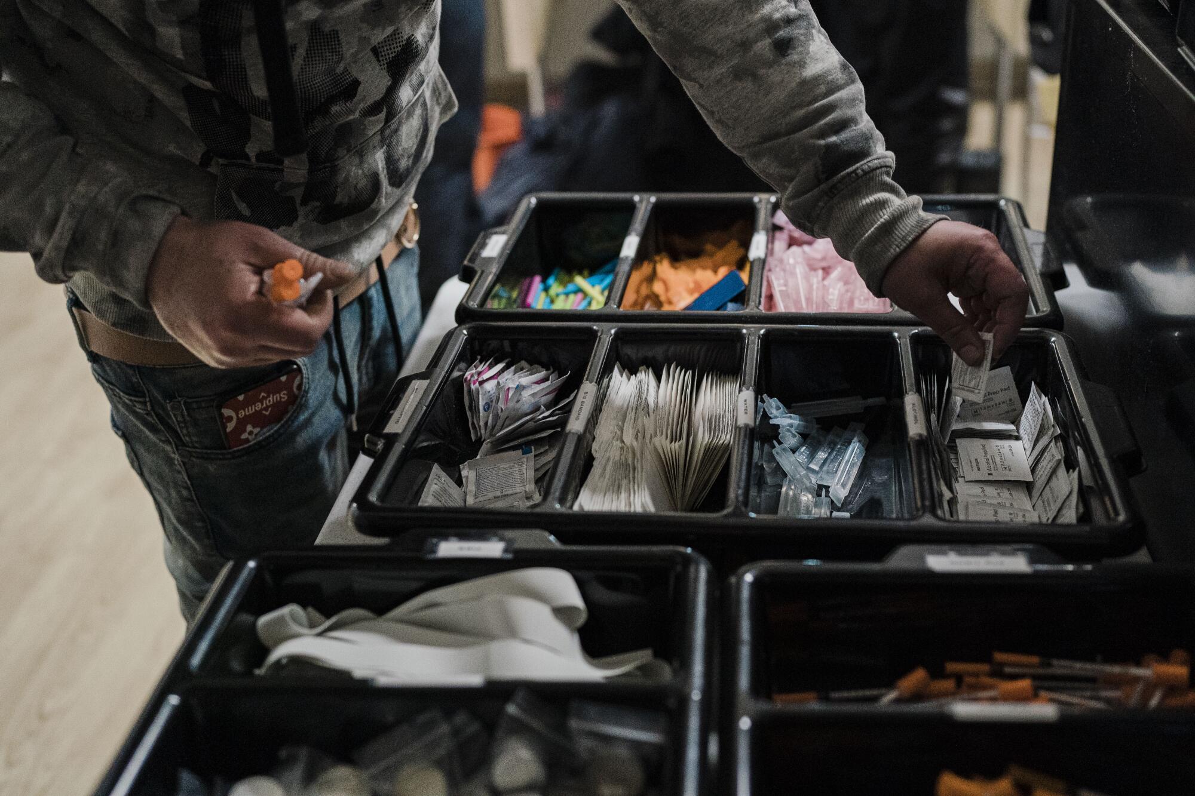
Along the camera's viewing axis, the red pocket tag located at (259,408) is 128.9 centimeters out.
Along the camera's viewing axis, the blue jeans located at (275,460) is 131.0 centimeters out.
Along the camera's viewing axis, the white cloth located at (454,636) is 102.8 centimeters out.
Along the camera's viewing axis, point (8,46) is 114.4 centimeters out.
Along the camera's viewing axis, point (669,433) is 123.4 centimeters out.
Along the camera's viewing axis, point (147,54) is 115.2 centimeters out.
